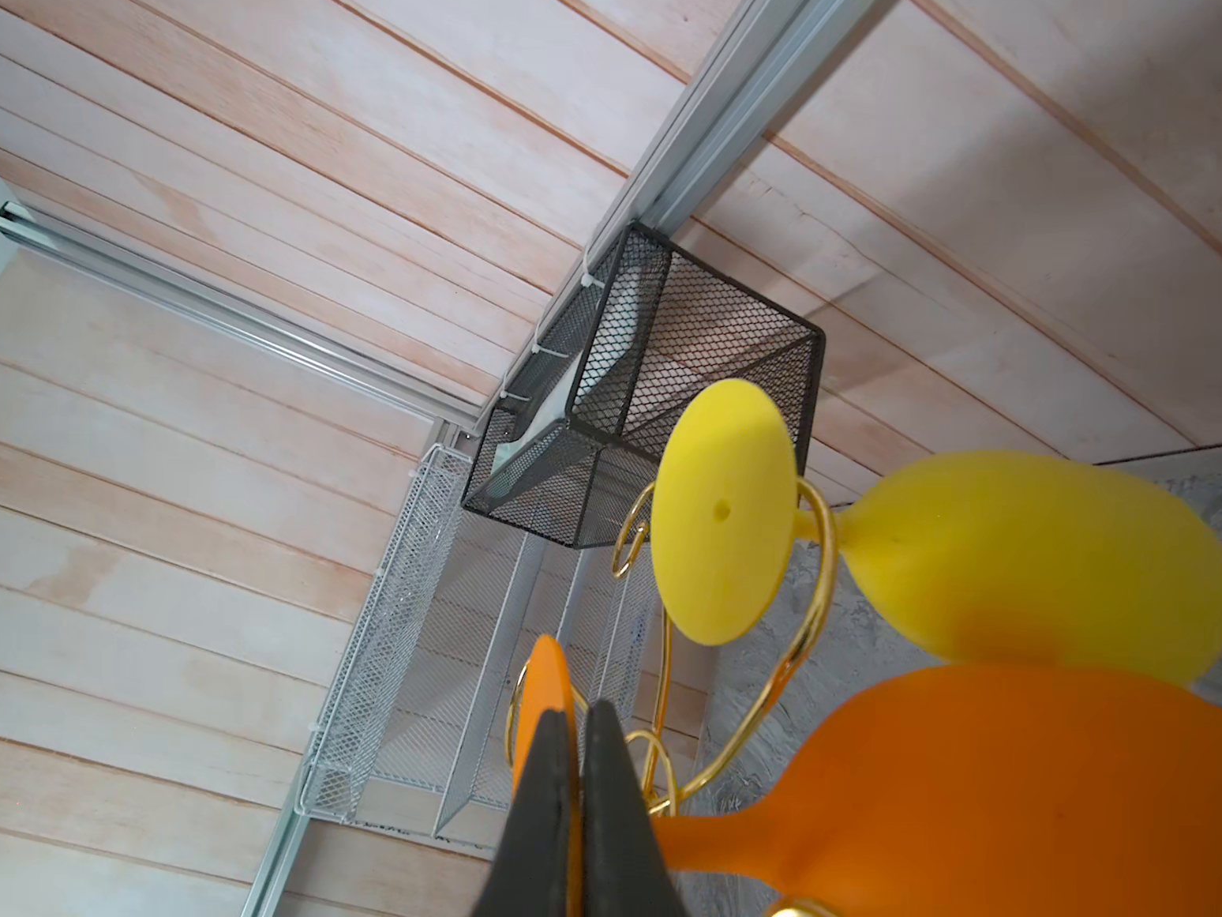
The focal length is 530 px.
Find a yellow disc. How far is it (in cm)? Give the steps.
Pixel: (726, 480)
Edges: (705, 644), (741, 380)
Size in the image = √((741 − 705)² + (644 − 380)²) = 266 px
Actual size ≈ 7.7 cm
Distance = focal length × actual size ÷ size in the image = 530 × 7.7 ÷ 266 = 15.3 cm
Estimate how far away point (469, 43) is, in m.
0.277
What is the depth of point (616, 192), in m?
0.326
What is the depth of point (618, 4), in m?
0.238
